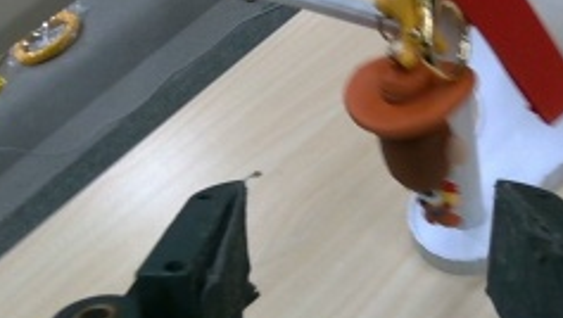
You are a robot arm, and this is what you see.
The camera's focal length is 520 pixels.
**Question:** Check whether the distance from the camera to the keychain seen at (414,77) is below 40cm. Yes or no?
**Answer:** yes

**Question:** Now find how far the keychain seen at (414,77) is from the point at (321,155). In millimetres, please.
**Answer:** ~167mm

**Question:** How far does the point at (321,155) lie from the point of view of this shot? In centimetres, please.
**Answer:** ~33.0cm

